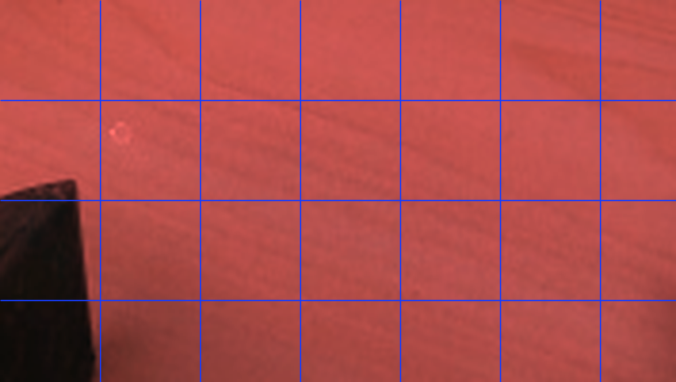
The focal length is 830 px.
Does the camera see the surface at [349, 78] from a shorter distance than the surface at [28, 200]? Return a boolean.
False
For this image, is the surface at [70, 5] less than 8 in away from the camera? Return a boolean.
True
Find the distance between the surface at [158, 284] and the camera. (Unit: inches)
4.2
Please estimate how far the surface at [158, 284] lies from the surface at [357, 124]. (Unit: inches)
1.4
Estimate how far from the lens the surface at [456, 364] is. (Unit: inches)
4.0
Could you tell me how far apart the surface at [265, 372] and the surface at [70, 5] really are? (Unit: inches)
2.6
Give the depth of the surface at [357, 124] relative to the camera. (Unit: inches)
4.6
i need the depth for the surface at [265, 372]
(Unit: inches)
3.9
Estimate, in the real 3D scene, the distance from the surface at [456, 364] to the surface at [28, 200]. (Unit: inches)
2.1
